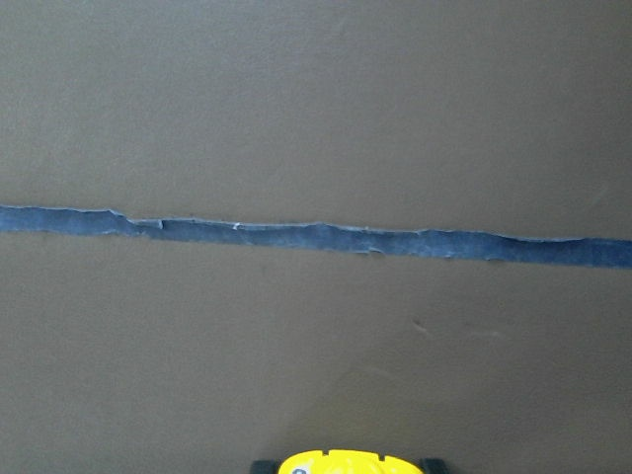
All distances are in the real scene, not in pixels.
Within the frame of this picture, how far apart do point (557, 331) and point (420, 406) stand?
5.2 centimetres

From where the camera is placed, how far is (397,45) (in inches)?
6.48

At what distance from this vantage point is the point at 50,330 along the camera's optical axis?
15.5cm

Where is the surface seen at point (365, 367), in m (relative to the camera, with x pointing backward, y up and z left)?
(-0.152, -0.042, -0.016)

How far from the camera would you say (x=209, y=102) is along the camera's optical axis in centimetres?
16.3

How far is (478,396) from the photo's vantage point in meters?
0.150

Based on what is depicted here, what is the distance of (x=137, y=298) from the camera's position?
15.6 centimetres

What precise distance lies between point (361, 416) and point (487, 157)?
9.7 centimetres

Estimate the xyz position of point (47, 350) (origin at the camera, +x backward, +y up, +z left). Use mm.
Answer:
(-155, -37, 91)

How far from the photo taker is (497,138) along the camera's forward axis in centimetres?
16.0

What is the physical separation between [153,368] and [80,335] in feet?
0.091

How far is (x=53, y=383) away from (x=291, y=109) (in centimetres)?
12.4

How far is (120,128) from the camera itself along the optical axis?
163mm

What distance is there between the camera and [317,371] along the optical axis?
15.2cm

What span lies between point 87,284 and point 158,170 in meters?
0.046

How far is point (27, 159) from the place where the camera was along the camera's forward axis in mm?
162

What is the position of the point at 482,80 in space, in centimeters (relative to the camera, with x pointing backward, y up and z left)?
(-16.2, 5.6, -5.9)

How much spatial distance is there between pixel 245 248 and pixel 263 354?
3.6 centimetres
